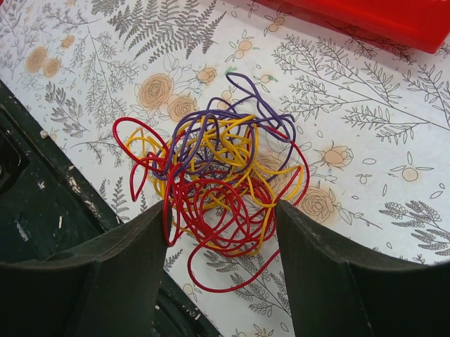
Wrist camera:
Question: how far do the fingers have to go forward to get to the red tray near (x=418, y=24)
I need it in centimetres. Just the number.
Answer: 9.8

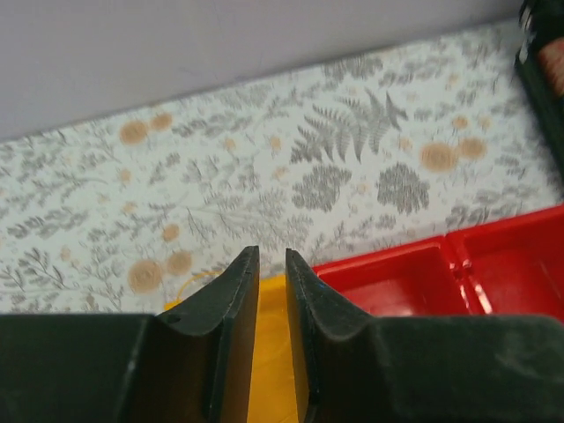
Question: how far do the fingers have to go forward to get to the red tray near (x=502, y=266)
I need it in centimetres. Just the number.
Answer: 9.7

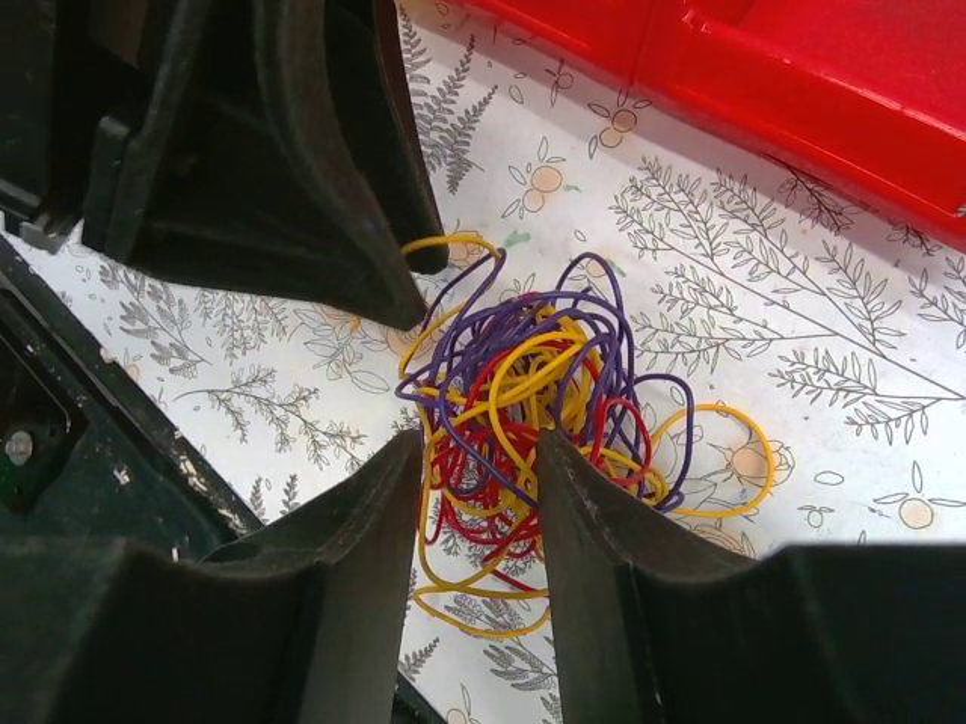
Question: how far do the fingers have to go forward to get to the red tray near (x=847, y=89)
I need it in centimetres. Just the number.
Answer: 8.2

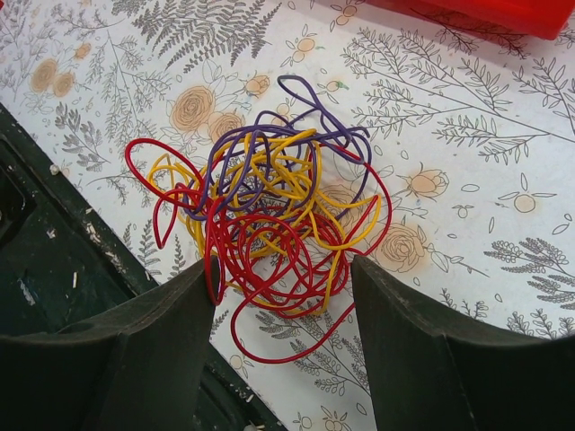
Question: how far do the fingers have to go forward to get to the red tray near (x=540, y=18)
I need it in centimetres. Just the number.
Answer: 9.4

